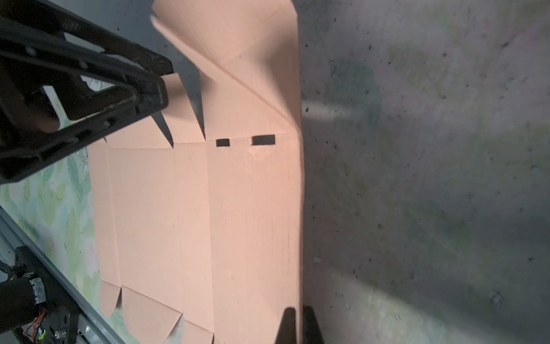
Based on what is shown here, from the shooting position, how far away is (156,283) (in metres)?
0.22

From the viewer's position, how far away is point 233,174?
147 mm

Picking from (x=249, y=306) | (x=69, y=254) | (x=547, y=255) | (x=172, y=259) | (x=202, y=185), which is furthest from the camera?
(x=69, y=254)

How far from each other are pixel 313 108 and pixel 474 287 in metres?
0.13

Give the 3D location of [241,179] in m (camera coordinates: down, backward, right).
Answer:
(0.005, -0.141, -0.020)

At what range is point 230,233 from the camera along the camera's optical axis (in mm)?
151

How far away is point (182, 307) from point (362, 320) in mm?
155

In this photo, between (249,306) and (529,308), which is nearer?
(529,308)

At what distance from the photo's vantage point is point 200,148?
0.17 m

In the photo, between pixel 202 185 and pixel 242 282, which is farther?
pixel 202 185

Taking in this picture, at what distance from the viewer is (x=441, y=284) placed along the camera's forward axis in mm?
105

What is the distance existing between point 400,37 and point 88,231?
0.38 metres

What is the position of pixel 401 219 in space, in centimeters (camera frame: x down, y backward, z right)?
(2.4, -11.6, 7.0)

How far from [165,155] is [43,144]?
83 mm

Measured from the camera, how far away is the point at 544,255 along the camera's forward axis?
85 mm

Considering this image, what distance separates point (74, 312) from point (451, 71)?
0.46 meters

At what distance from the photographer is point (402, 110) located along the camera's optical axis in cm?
11.9

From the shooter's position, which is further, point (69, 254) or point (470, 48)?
point (69, 254)

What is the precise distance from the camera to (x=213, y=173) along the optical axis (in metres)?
0.16

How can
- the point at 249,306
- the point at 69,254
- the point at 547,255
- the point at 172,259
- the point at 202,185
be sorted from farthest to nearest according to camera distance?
the point at 69,254
the point at 172,259
the point at 202,185
the point at 249,306
the point at 547,255

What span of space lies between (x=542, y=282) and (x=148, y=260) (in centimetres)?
28.3

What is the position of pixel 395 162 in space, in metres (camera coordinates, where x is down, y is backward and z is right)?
(-0.005, -0.119, 0.067)

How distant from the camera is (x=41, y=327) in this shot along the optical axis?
1.099ft
